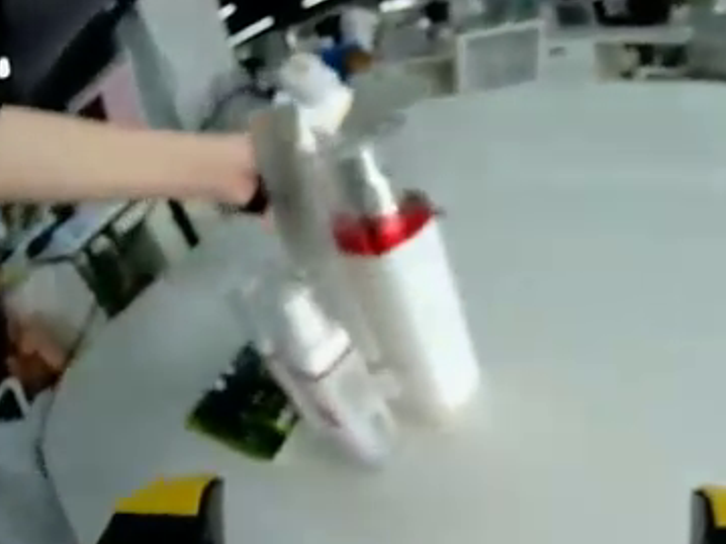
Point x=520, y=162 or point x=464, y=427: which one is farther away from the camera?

point x=520, y=162

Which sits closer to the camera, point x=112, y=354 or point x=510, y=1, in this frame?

point x=112, y=354

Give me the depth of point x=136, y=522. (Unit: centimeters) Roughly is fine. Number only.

8

